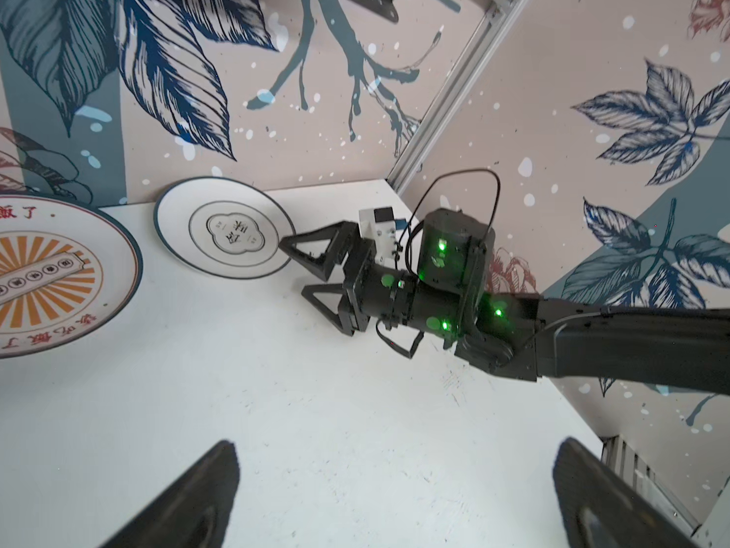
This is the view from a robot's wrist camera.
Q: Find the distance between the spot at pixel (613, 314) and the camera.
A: about 10.7 in
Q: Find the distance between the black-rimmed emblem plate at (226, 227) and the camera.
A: about 19.3 in
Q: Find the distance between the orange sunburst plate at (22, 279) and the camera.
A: about 13.5 in
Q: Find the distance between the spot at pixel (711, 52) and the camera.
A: about 16.5 in
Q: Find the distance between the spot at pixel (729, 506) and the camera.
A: about 11.2 in
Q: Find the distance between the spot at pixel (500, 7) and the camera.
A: about 21.7 in
